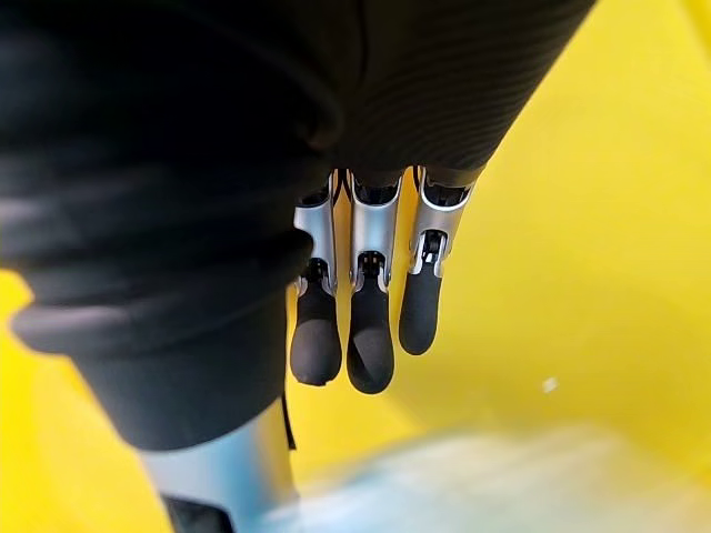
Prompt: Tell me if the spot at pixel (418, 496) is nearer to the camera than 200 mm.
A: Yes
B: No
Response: A

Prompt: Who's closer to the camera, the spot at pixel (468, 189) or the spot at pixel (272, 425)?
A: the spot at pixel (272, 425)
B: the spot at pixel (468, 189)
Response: A

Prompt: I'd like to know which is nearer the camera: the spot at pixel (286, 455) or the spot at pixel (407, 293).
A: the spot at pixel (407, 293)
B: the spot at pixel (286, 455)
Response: B

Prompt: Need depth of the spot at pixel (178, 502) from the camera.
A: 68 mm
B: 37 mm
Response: A

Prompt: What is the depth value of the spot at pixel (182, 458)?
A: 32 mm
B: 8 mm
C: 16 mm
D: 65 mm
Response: D

